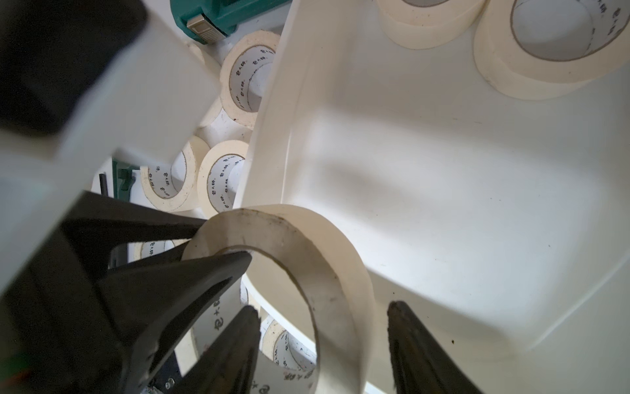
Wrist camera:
Q: Suppose I mirror this picture across its horizontal axis. Would the roll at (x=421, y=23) then appear on the left or right? Format: JSON
A: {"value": "right"}
Q: To slide the roll toward the centre of the photo, which side of it should you push on, left or right? Format: JSON
A: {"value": "right"}
